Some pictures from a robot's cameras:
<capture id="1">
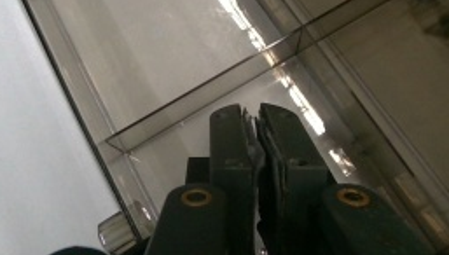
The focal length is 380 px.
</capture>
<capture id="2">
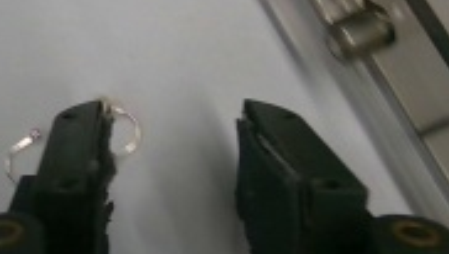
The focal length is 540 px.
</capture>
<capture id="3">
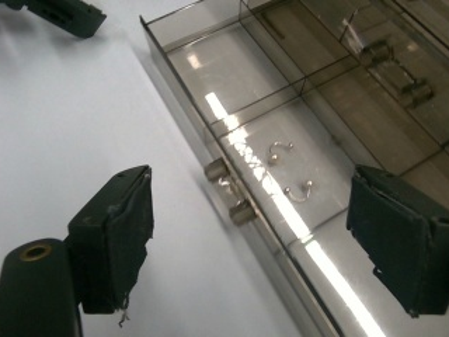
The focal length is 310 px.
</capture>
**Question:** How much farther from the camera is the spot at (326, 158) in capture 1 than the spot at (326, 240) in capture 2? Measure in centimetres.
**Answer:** 4.3 cm

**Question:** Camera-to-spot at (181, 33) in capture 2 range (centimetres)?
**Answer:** 13.0 cm

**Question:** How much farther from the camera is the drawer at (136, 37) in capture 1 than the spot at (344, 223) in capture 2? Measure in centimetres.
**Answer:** 5.7 cm

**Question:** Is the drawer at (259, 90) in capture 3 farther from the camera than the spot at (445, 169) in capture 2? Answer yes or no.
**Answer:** yes

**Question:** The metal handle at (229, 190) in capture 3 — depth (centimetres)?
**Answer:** 15.6 cm

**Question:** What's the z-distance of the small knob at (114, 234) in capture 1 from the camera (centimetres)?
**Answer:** 9.6 cm

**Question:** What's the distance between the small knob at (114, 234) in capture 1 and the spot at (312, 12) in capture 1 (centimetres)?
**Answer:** 9.5 cm

